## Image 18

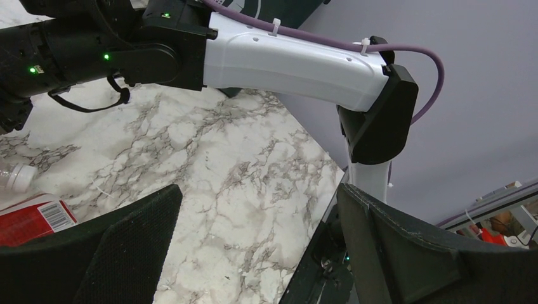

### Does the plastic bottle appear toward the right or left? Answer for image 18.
left

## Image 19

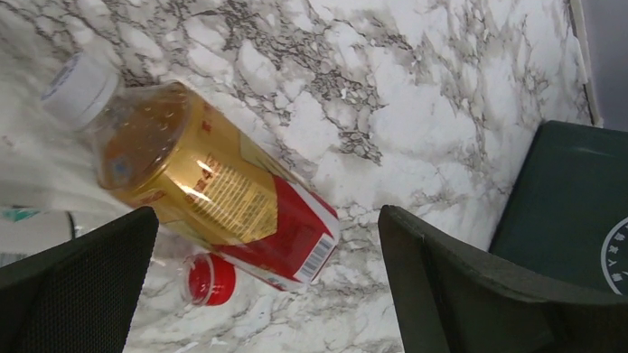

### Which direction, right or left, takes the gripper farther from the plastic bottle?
right

